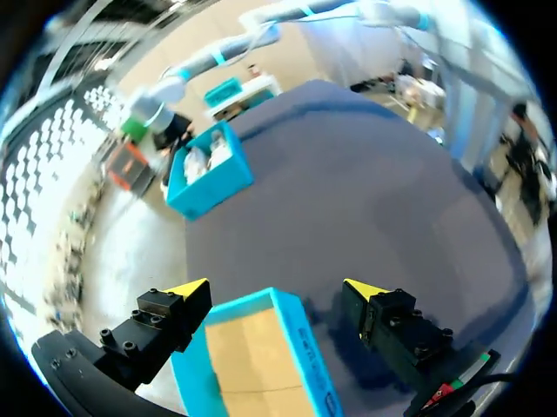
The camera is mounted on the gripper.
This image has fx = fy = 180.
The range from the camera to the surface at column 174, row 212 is 2227 millimetres.
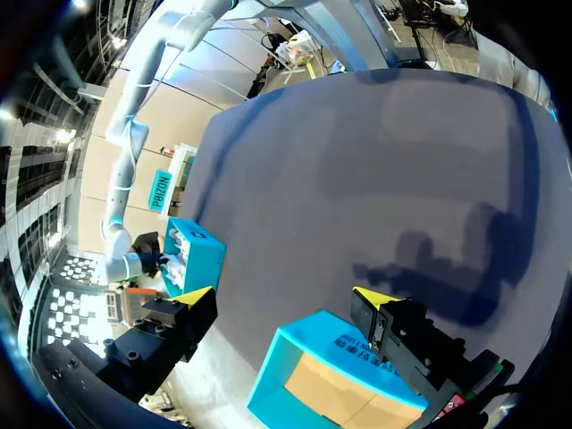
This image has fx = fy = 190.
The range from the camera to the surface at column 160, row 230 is 2329 millimetres.
